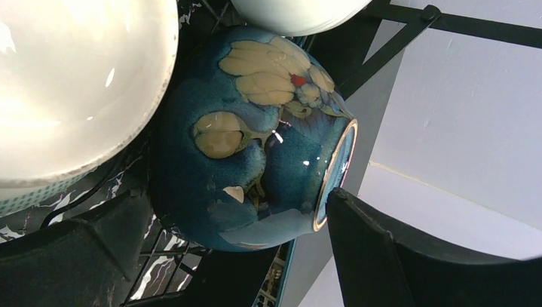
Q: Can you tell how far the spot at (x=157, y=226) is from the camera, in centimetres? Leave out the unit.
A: 21.5
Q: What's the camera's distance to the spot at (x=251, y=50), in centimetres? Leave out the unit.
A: 13.5
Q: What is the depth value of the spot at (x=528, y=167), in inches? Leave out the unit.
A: 22.0
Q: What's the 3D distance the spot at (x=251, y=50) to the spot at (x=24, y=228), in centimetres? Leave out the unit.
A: 12.5
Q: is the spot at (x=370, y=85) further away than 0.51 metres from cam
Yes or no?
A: no
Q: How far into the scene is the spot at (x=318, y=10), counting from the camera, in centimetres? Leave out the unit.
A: 16.2
